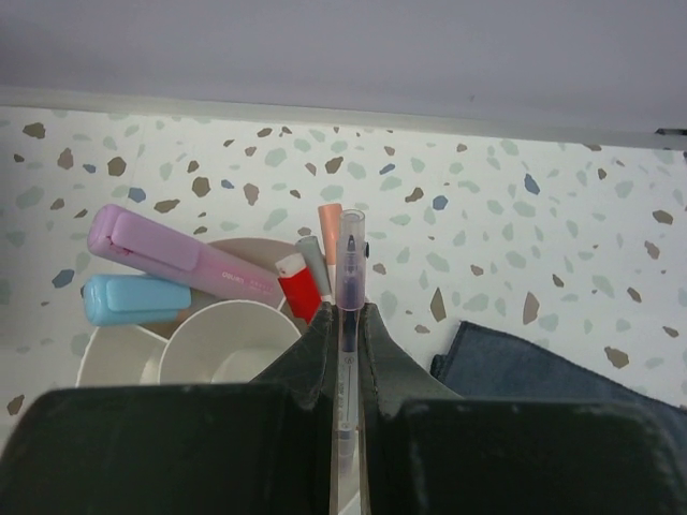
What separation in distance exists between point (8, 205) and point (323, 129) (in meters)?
0.26

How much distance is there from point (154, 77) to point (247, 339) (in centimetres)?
29.0

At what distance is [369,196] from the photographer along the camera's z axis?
354 millimetres

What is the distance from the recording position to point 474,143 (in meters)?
0.39

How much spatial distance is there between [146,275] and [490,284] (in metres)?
0.25

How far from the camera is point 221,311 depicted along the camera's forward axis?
0.19 meters

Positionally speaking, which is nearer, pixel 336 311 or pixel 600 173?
pixel 336 311

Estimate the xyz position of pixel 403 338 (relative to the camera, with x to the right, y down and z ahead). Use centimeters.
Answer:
(3.7, 5.5, 31.0)

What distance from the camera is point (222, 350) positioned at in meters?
0.20

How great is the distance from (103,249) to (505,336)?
257mm

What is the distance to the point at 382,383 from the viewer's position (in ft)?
0.26

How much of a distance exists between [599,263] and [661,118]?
0.20 meters

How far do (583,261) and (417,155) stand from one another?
16.8cm

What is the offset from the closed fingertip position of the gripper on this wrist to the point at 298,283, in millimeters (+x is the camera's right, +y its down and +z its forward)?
(-25, -8, 58)

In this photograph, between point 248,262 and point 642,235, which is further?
point 642,235

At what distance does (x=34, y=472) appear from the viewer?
0.100ft

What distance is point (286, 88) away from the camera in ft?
1.26

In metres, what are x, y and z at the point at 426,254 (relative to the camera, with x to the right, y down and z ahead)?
(0.060, -0.007, 0.339)

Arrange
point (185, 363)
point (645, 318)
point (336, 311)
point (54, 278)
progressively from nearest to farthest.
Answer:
1. point (336, 311)
2. point (185, 363)
3. point (54, 278)
4. point (645, 318)

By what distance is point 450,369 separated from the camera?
0.29 metres

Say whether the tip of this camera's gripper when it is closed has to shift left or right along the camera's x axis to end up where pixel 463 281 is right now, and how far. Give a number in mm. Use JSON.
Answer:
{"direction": "right", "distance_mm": 89}

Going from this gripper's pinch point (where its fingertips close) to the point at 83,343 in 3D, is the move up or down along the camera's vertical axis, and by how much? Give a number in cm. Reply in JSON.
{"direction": "down", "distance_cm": 3.7}

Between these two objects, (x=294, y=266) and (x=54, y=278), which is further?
(x=54, y=278)

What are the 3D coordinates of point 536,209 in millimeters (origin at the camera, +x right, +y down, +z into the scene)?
(160, -47, 366)

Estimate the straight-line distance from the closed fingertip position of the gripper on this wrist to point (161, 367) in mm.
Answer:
85

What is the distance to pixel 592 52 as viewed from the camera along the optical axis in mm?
352

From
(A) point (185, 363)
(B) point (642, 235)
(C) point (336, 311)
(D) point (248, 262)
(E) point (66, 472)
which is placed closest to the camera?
(E) point (66, 472)
